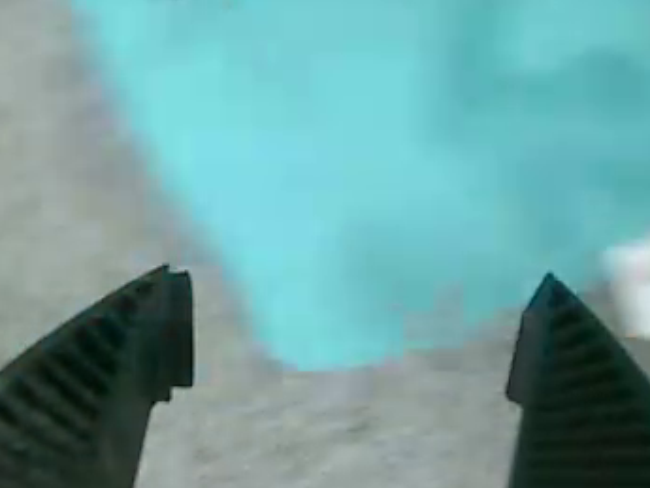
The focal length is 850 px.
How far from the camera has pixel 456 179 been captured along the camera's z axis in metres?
0.193

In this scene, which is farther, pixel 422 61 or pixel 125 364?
pixel 422 61

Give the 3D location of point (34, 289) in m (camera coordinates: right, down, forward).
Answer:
(-0.071, 0.011, 0.205)

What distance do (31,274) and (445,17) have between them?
0.113m

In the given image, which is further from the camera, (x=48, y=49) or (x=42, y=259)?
(x=42, y=259)

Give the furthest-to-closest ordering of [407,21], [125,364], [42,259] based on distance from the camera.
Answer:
1. [42,259]
2. [407,21]
3. [125,364]

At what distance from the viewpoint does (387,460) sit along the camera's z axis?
235mm

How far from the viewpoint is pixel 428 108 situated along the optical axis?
184 mm

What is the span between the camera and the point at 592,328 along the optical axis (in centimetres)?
12.4

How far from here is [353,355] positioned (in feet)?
0.713

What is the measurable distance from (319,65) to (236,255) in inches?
2.00

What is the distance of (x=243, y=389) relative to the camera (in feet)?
0.729

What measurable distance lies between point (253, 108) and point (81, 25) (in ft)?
0.132

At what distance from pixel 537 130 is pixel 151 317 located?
104 millimetres

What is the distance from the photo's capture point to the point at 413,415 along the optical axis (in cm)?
22.7

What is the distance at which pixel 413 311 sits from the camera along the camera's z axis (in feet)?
0.692

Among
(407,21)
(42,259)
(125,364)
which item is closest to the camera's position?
(125,364)

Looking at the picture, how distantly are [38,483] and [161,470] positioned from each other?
0.154 m

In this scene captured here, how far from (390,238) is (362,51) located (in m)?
0.046

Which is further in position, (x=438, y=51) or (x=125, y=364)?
(x=438, y=51)

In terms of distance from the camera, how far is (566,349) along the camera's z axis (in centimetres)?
12.0

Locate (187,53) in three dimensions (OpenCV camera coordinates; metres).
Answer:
(-0.029, -0.040, 0.176)

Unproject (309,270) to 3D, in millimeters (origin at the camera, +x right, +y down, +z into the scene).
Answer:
(-4, 6, 204)
